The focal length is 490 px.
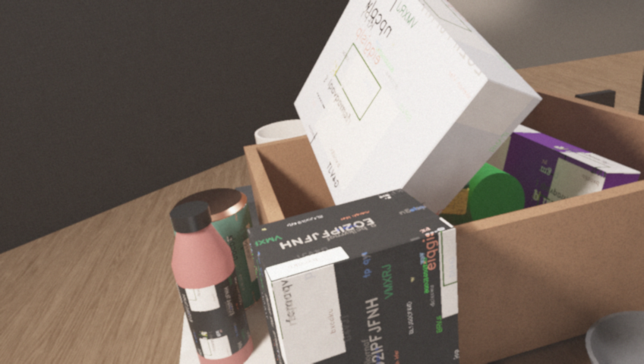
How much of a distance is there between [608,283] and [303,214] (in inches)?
10.42

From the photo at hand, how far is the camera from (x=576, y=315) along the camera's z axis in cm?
39.0

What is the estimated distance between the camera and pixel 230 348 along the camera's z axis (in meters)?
0.406

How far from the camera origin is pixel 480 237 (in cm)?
34.0

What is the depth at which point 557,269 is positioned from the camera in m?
0.368

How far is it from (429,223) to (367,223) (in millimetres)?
33

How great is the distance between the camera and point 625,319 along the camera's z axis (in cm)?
37.7

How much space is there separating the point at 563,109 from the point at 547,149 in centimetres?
13.1

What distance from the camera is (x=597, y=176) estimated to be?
1.448 ft

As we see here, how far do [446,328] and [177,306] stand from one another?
187.3 centimetres

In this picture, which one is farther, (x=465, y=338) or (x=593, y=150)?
(x=593, y=150)

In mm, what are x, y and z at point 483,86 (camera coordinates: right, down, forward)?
(100, -59, 303)

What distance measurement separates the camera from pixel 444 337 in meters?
0.271

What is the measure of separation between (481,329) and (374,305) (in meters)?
0.162

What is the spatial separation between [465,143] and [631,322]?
19.7 cm

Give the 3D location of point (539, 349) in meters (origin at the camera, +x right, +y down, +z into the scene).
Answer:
(0.174, 0.134, 0.393)

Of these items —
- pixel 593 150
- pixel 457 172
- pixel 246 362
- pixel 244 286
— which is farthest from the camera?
pixel 593 150

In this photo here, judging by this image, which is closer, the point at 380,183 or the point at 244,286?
the point at 380,183

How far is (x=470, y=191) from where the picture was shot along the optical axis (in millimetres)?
466

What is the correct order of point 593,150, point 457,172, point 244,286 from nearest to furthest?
1. point 457,172
2. point 244,286
3. point 593,150

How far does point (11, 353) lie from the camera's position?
1834 millimetres

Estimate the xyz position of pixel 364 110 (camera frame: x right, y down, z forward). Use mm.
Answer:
(35, -59, 405)
